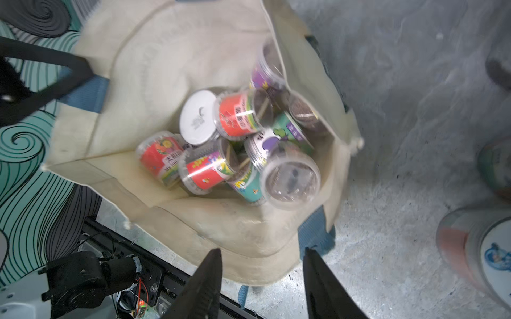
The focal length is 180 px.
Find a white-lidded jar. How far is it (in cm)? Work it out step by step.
Pixel: (197, 117)
Edge pixels: (197, 145), (198, 90)
Span in the image = √((198 - 197)² + (145 - 90)²) = 55 px
Real span ≈ 8.1 cm
Distance from the camera = focal length × real span / span in the image = 180 × 8.1 / 55 = 26.5 cm
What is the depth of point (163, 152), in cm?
26.5
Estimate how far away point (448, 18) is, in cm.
27.6
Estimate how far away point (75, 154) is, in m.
0.22
